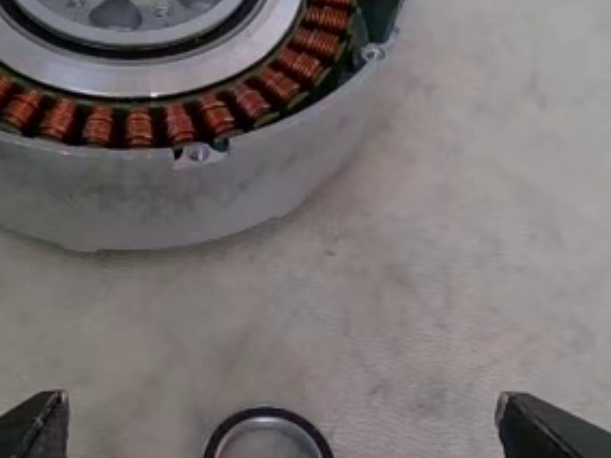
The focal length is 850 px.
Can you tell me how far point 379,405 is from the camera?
12.9 cm

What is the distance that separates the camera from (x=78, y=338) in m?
0.125

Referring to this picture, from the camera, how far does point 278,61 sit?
5.47 inches

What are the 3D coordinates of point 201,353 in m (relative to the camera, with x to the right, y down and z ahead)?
(-0.016, 0.019, 0.128)

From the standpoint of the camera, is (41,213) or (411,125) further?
(411,125)

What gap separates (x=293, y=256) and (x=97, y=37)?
1.85 inches

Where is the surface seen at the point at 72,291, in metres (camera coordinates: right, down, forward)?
(-0.037, 0.010, 0.130)

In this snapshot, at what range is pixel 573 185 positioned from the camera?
16.3cm

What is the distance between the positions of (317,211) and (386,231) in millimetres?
12

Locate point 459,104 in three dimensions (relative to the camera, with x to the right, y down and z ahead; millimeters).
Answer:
(29, -24, 170)

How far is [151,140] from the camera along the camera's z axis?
126 millimetres

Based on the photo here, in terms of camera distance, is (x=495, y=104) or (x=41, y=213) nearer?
(x=41, y=213)

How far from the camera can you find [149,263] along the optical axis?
5.35 inches

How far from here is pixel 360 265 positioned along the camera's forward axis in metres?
0.144

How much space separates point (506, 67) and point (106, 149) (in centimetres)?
9.4

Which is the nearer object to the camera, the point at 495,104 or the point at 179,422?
the point at 179,422

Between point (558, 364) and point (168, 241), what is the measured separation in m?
0.065

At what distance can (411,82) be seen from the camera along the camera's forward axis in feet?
0.560

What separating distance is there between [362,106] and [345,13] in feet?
0.066

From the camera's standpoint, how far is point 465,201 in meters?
0.156

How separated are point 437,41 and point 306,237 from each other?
58 mm
